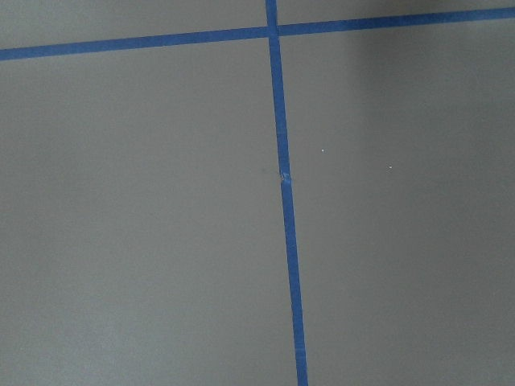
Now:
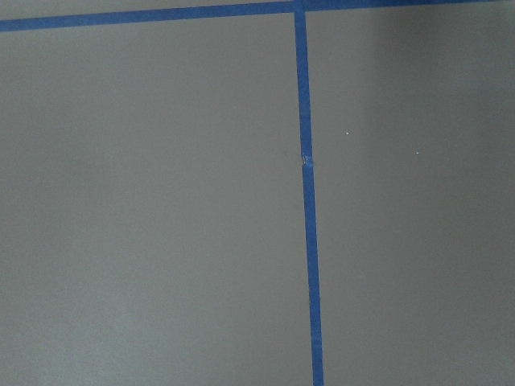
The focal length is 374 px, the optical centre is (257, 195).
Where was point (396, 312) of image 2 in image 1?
[376, 321]
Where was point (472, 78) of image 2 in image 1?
[440, 95]
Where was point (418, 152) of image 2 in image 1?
[390, 166]
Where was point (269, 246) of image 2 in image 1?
[251, 261]
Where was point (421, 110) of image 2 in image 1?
[392, 127]
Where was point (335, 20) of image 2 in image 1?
[308, 44]
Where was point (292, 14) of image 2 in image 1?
[266, 38]
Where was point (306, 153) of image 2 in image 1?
[284, 170]
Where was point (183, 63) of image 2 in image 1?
[163, 88]
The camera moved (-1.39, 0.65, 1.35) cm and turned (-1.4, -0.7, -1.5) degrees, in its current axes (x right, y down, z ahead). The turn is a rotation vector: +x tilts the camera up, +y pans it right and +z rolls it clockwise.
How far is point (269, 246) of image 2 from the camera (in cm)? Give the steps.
In image 1: (251, 261)
Lens distortion: small
Corrected for the turn = (251, 261) rotated by (1.4, 0.7, 1.5) degrees = (254, 251)
Parallax in x = 254 - 269 = -15 px
Pixels from centre = 254 - 257 = -3 px
Depth = (focal length * move right - pixels from centre * move ahead) / parallax = (374 * (-1.39) - (-3) * 1.35) / (-15) = (-519.86 - (-4.05)) / (-15) = -515.81 / (-15) = 34.4 cm
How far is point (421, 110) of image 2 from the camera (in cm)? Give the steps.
In image 1: (392, 127)
Lens distortion: small
Corrected for the turn = (392, 127) rotated by (1.4, 0.7, 1.5) degrees = (400, 121)
Parallax in x = 400 - 421 = -21 px
Pixels from centre = 400 - 257 = 143 px
Depth = (focal length * move right - pixels from centre * move ahead) / parallax = (374 * (-1.39) - 143 * 1.35) / (-21) = (-519.86 - 193.05) / (-21) = -712.91 / (-21) = 33.9 cm
